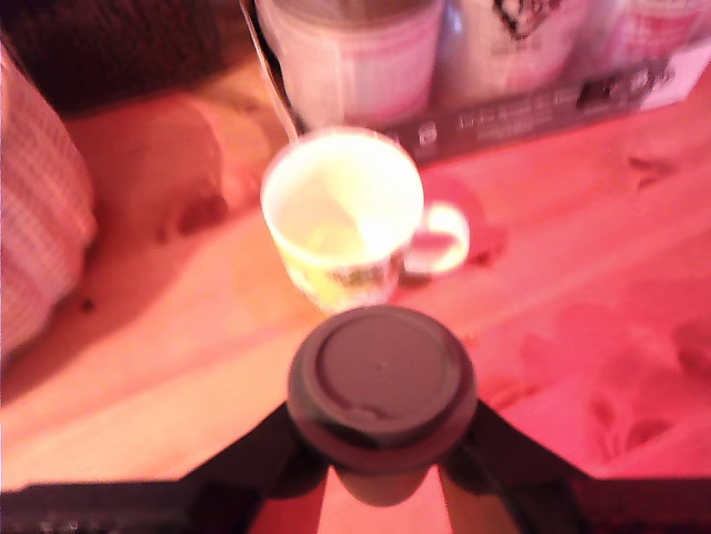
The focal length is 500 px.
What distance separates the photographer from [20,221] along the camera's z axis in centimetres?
24.9

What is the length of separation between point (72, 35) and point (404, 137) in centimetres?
23.3

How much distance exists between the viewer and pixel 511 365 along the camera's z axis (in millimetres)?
294

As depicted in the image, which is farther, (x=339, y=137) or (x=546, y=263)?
(x=546, y=263)

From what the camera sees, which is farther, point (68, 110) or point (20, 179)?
point (68, 110)

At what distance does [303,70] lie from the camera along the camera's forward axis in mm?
285

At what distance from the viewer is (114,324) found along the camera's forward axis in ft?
1.00

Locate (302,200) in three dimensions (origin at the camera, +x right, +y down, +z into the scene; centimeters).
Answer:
(-3.2, -4.1, 29.1)

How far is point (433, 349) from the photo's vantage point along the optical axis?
0.311 ft

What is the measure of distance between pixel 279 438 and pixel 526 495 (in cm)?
4.4

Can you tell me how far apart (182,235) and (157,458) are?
0.466ft

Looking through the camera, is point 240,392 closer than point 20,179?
No

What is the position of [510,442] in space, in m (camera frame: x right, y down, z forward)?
(0.026, 0.030, 0.087)

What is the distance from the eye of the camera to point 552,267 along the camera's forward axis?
0.32 meters

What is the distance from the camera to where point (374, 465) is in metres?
0.08

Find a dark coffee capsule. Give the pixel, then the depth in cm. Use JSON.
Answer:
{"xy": [383, 385], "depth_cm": 8.9}

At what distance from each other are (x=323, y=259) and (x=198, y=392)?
0.12 metres

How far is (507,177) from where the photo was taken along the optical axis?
14.18 inches
